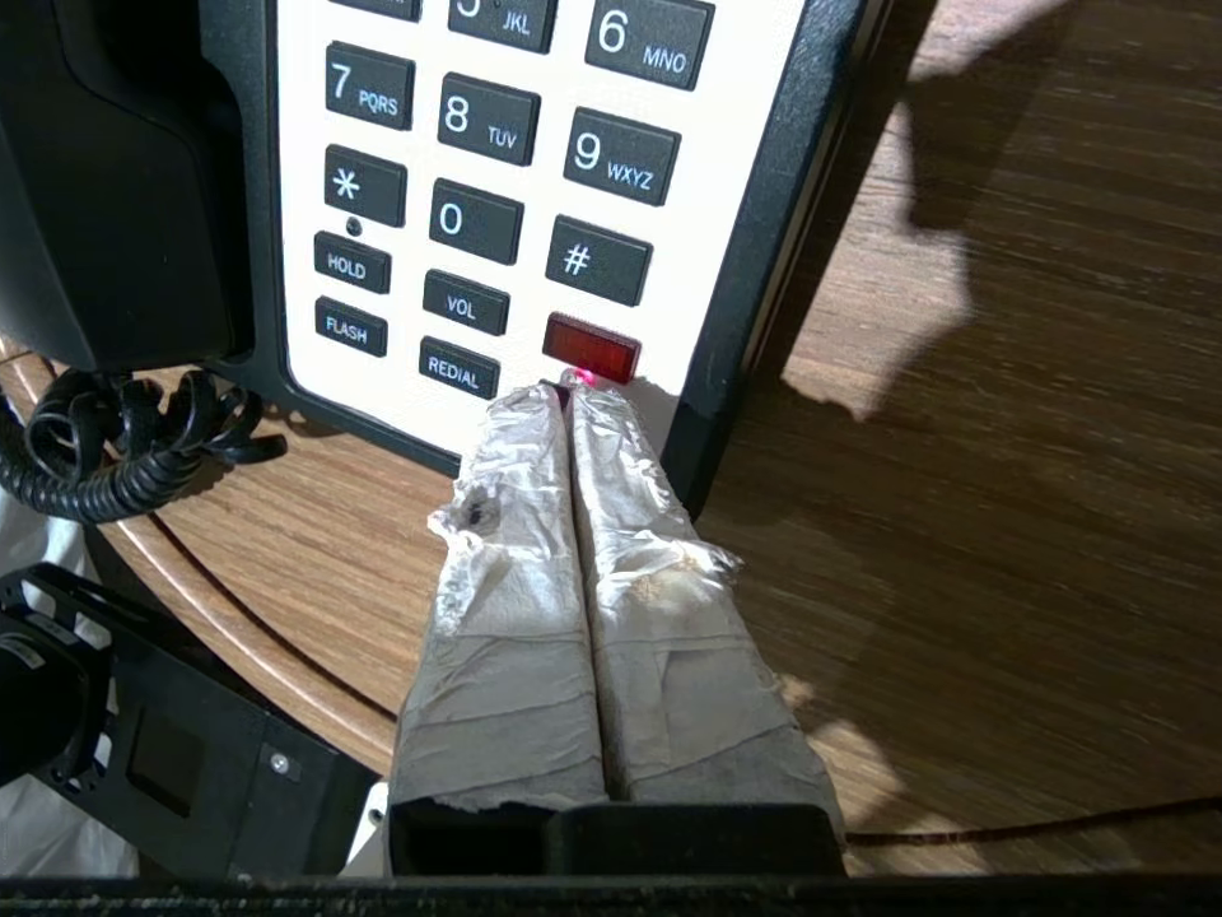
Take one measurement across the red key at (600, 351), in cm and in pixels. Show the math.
True span ≈ 1.4 cm
Edges: (547, 331), (634, 364)
Span in pixels = √((634 - 547)² + (364 - 331)²) = 93 px
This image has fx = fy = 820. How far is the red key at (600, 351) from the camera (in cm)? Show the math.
Distance = focal length × true span / span in pixels = 820 × 1.4 / 93 = 12.3 cm
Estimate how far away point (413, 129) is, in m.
0.12
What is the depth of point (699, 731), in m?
0.07
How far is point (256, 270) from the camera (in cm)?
14.9
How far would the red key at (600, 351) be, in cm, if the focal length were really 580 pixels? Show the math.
Distance = focal length × true span / span in pixels = 580 × 1.4 / 93 = 8.7 cm
